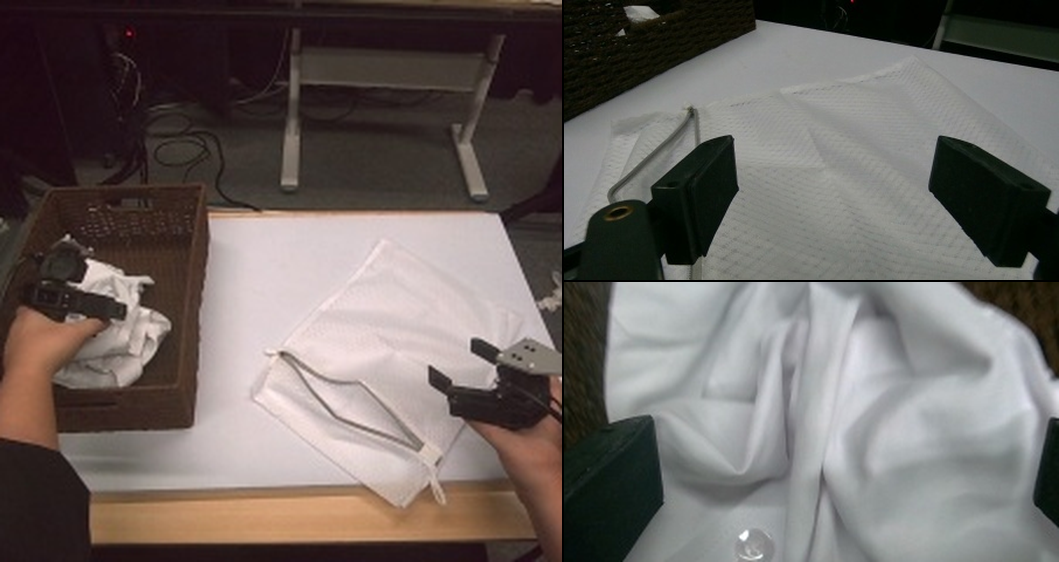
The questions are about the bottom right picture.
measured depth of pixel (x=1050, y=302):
7.2 in
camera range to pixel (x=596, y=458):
2.7 in
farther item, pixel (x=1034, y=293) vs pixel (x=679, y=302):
Pixel (x=1034, y=293)
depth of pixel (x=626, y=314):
5.1 in
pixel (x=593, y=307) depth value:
7.0 in
